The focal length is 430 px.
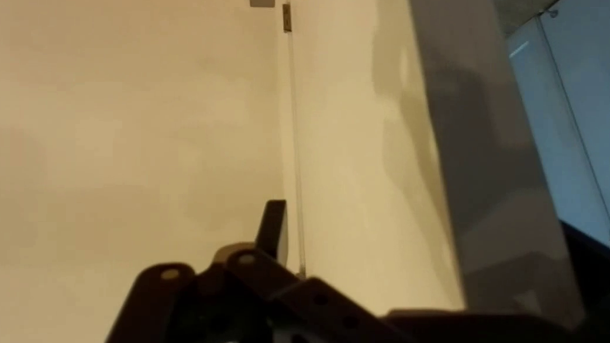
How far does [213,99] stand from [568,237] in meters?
1.016

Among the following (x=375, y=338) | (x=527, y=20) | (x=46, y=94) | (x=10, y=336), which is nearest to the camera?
(x=375, y=338)

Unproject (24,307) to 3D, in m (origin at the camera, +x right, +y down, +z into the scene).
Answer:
(-0.500, 0.244, 0.793)

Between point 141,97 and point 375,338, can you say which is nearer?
point 375,338

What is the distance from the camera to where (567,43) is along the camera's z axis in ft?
5.409

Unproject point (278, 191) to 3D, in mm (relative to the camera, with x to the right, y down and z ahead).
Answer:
(-63, 48, 1037)

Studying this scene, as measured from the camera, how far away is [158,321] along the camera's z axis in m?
0.093

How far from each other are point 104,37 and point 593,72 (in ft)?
5.235

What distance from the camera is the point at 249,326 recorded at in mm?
119

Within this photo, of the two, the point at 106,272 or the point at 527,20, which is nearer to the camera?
the point at 106,272

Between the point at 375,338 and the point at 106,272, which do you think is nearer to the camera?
the point at 375,338

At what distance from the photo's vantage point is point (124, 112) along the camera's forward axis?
981mm

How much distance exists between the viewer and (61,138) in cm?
91.4

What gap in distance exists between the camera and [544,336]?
3.36 inches

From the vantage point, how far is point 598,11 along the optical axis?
1529mm

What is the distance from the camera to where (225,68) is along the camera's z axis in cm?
112.0

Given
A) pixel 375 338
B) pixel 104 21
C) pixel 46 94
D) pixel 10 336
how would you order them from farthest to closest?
pixel 104 21 > pixel 46 94 > pixel 10 336 > pixel 375 338

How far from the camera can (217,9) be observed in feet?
3.889

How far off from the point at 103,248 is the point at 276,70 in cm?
61.6

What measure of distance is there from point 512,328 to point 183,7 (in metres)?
1.215

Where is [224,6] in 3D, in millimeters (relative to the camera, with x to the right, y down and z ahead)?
(-223, -462, 1197)

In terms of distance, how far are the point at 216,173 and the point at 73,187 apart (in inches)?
11.27

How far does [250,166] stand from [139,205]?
260 millimetres
